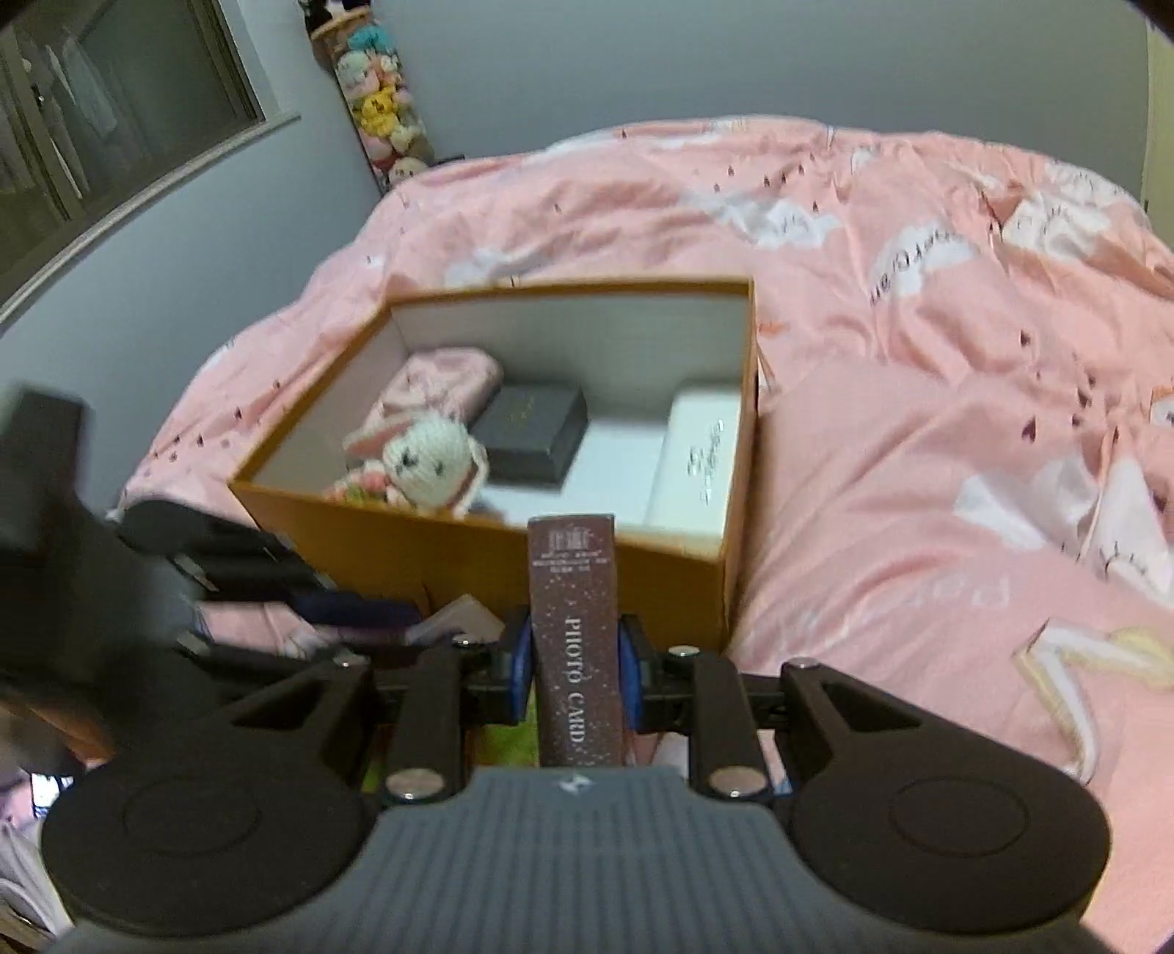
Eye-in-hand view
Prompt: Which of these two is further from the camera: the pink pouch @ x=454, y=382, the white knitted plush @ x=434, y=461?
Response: pink pouch

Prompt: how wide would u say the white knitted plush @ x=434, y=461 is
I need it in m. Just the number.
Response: 0.057

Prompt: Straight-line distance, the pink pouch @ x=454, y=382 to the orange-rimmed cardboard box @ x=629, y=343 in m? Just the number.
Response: 0.137

